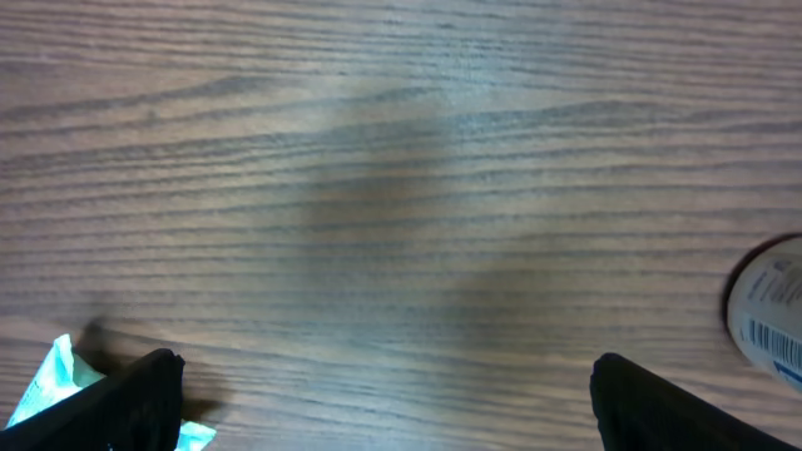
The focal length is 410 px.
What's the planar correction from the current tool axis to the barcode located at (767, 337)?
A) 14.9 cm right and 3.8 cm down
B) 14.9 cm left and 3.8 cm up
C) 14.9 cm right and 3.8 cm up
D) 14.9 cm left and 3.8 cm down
A
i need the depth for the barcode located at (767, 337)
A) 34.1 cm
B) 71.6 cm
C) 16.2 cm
C
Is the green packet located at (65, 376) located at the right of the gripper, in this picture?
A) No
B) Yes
A
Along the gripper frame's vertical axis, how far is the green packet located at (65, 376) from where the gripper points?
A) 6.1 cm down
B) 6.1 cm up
A
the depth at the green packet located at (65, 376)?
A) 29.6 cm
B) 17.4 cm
B
